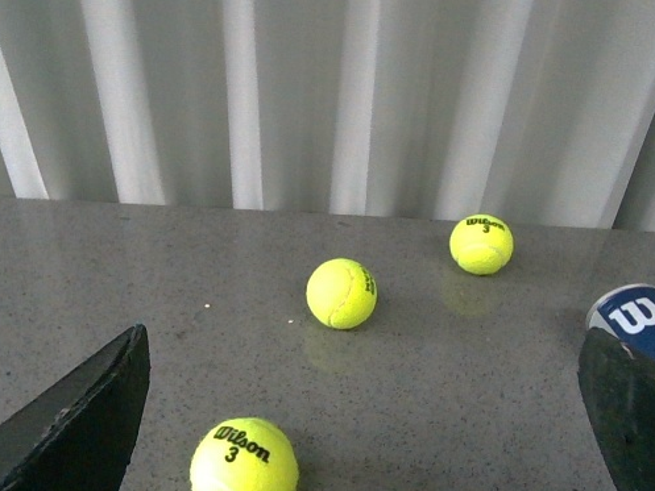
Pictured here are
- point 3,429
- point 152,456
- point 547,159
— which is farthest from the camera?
point 547,159

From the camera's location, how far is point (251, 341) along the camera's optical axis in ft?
1.600

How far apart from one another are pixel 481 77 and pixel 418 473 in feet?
1.457

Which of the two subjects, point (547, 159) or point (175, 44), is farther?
point (547, 159)

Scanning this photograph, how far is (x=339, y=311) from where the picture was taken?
0.484 metres

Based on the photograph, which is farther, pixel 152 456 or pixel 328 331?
pixel 328 331

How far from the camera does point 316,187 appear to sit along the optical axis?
71.6 centimetres

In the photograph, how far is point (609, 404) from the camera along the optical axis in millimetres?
92

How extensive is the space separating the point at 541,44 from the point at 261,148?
1.138 ft

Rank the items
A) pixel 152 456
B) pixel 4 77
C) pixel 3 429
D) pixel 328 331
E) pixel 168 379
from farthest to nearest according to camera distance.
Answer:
pixel 4 77 > pixel 328 331 > pixel 168 379 > pixel 152 456 > pixel 3 429

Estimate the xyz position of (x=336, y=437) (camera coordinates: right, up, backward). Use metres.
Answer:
(0.007, -0.147, -0.405)

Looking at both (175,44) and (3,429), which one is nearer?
(3,429)

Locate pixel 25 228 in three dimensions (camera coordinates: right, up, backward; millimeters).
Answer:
(-370, 21, -630)

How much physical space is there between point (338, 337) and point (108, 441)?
0.426 metres

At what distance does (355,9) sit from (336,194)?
0.234 metres

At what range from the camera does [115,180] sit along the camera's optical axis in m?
0.708

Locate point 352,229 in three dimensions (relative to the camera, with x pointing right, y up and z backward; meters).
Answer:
(0.032, 0.021, -0.686)

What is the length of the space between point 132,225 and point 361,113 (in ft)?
1.040

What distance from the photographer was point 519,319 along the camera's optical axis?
21.58 inches

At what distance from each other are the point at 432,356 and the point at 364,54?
0.338 m

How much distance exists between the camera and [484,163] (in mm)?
667

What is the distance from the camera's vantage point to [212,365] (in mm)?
459

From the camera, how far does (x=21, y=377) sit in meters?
0.429
